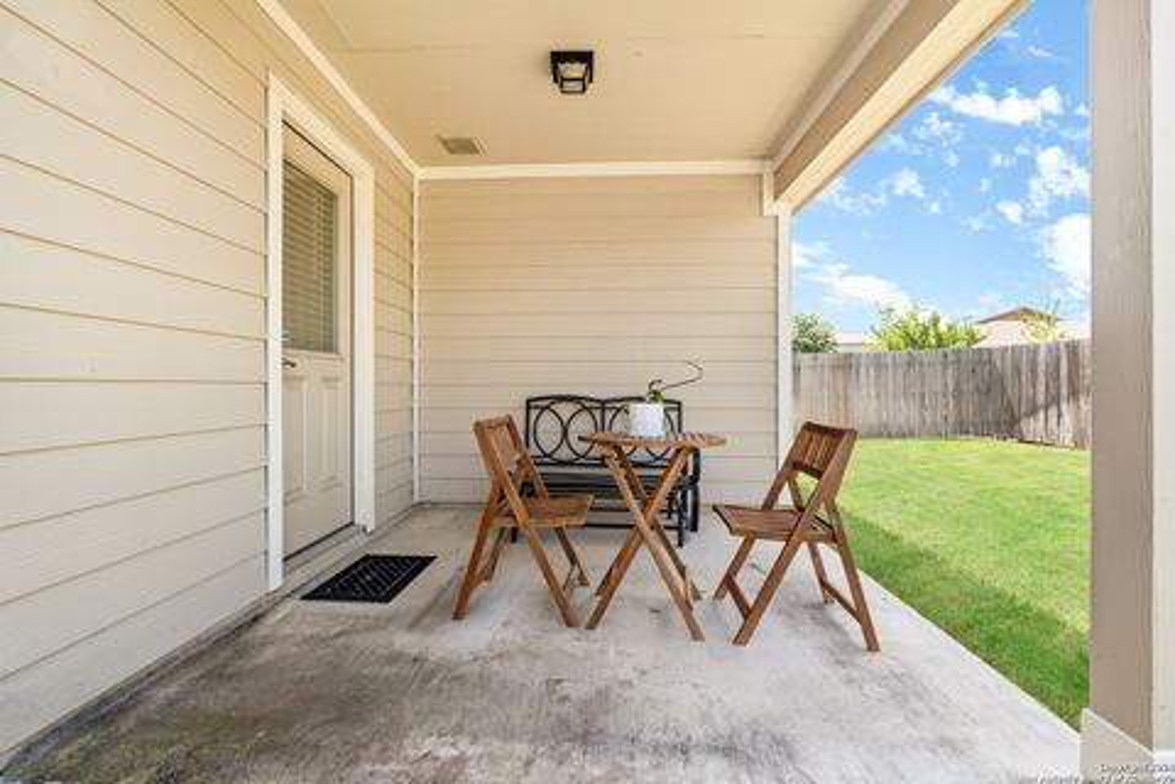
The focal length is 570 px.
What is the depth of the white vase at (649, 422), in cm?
231.8
